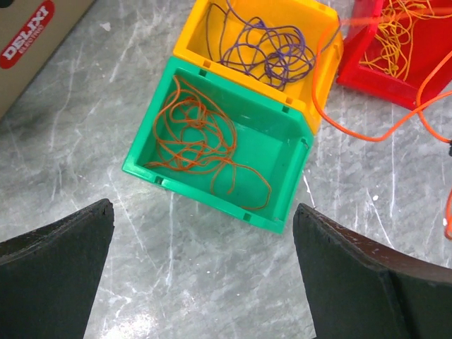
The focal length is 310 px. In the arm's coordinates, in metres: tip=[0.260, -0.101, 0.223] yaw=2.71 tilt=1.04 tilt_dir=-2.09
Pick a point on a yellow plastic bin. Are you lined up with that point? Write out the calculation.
Yellow plastic bin: pixel (307, 14)
Going straight down, the gripper lands at: (182, 212)
Offset right in the image: about 0.124 m
Offset up in the image: about 0.214 m
Image right, in the arm's axes = (cos(yaw), sin(yaw)) = (cos(2.71), sin(2.71)) = (-0.908, 0.418)
Image up, in the arm's axes = (-sin(yaw), cos(yaw)) = (-0.418, -0.908)
Move = offset right * image right + offset up * image up = 0.124 * (-0.908, 0.418) + 0.214 * (-0.418, -0.908) = (-0.202, -0.142) m
New position = tip + move = (0.260, -0.101) + (-0.202, -0.142) = (0.058, -0.243) m
Distance to move = sqrt((-0.202)^2 + (-0.142)^2) = 0.247 m
Lined up (within 0.02 m)? 0.247 >= 0.02, so no
